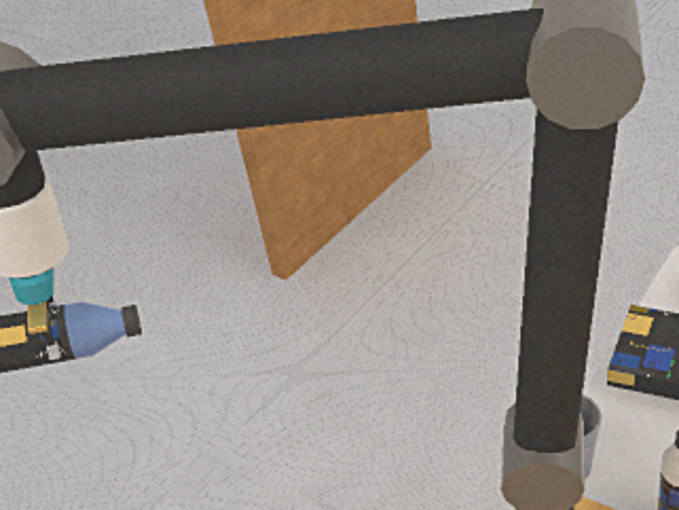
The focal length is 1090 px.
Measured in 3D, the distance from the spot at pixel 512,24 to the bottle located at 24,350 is 56 cm.
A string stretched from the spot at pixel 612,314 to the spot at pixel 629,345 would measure 142 cm.
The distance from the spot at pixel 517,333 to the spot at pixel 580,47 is 211 cm.
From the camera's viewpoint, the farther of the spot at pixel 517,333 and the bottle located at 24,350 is the spot at pixel 517,333.
